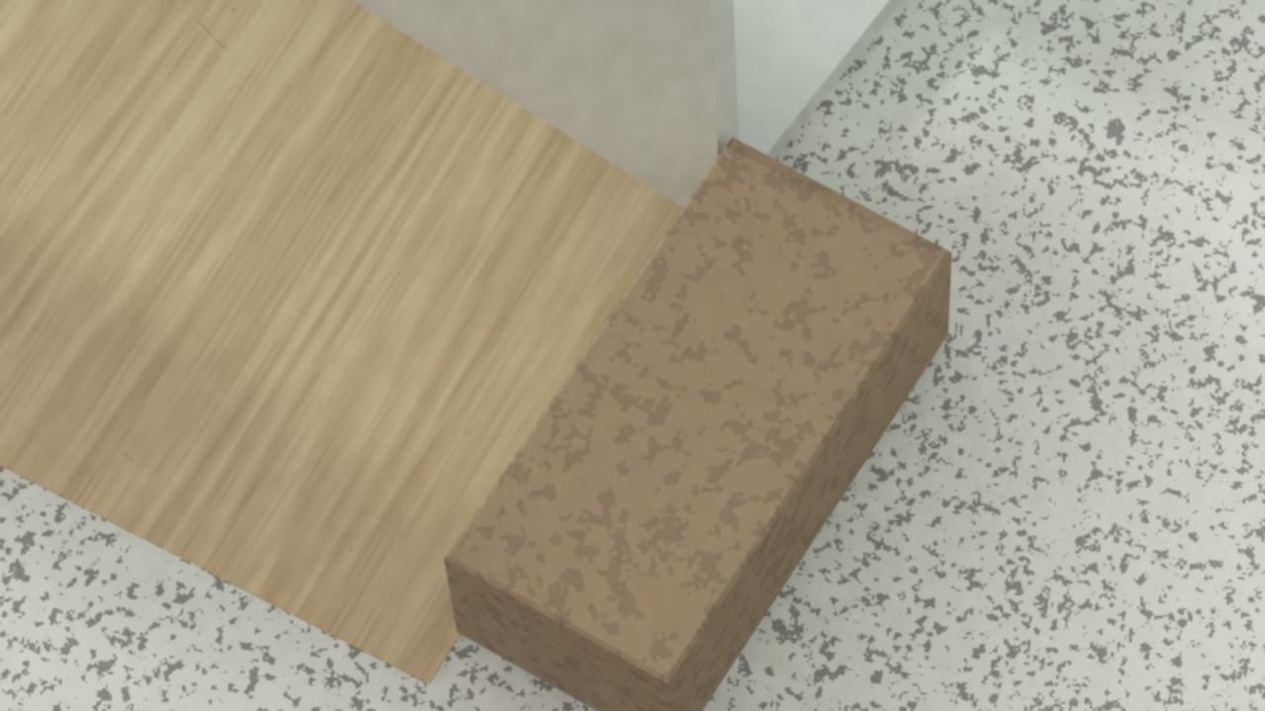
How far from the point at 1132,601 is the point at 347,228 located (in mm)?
170

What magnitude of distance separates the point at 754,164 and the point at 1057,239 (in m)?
0.069

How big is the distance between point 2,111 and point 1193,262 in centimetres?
23.7

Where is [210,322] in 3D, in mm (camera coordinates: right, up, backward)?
(-82, 6, -981)

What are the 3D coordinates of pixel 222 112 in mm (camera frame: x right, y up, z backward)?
(-81, 48, -1001)

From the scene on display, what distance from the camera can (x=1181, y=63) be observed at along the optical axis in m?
0.998

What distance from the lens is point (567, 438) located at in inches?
36.48

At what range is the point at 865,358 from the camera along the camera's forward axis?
0.932 meters

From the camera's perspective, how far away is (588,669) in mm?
924

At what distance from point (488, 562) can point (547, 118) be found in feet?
0.380

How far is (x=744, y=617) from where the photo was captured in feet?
3.066

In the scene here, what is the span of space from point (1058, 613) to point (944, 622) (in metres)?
0.022

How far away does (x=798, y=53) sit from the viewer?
3.261 feet

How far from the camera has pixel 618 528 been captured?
3.014 feet

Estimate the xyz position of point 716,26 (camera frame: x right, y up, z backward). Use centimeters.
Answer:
(1.5, 6.0, -91.5)

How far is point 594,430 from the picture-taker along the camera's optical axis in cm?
92.7

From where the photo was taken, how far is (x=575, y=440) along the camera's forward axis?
0.926m
